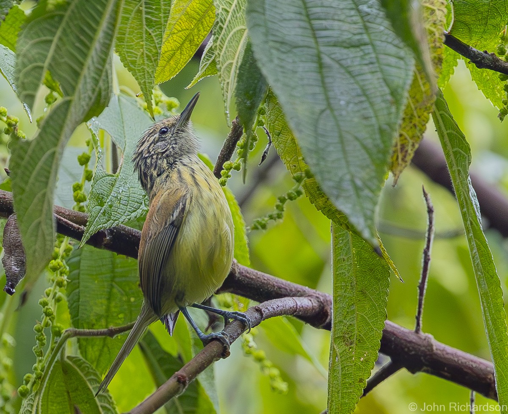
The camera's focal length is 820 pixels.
the perched bird seen at column 178, row 231 width across: 3.5 cm
object width the thin twig seen at column 424, row 260: 0.3 cm
viewer distance to the thin twig seen at column 424, row 260: 29.8 cm
the perched bird seen at column 178, row 231 observed depth: 32.2 cm
the thin twig seen at column 424, row 260 overall length: 5.3 cm
